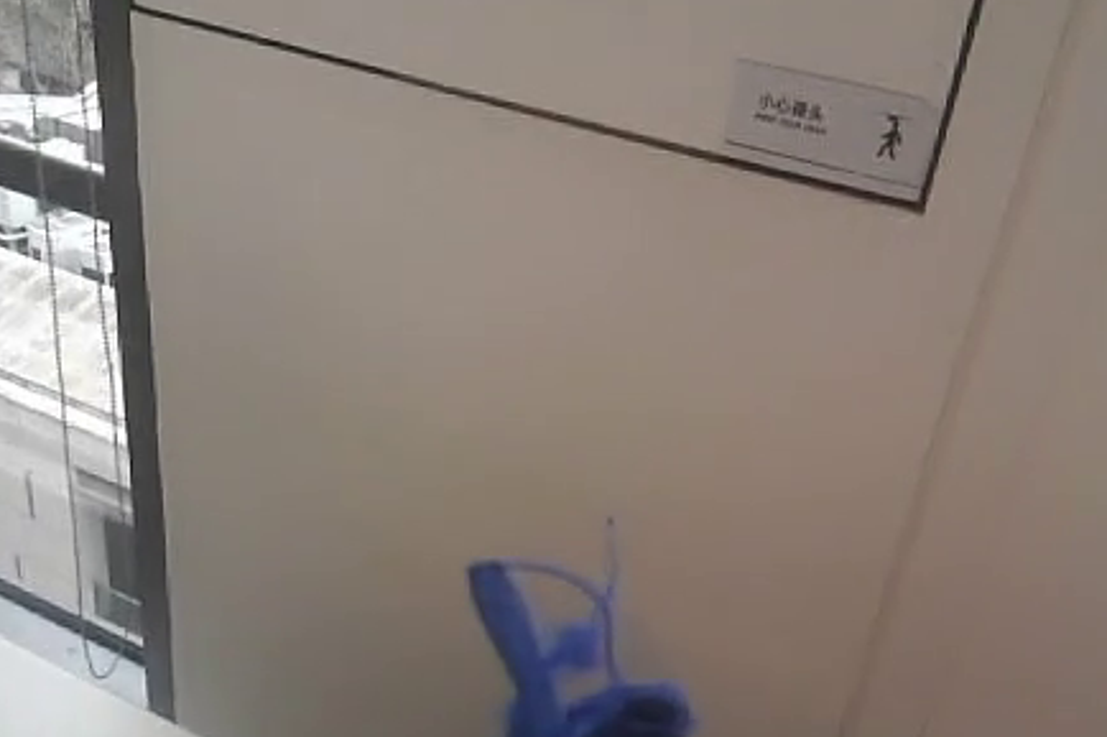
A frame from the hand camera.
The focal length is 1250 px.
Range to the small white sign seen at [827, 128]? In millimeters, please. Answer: roughly 896 mm
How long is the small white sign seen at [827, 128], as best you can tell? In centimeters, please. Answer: roughly 14.9 cm
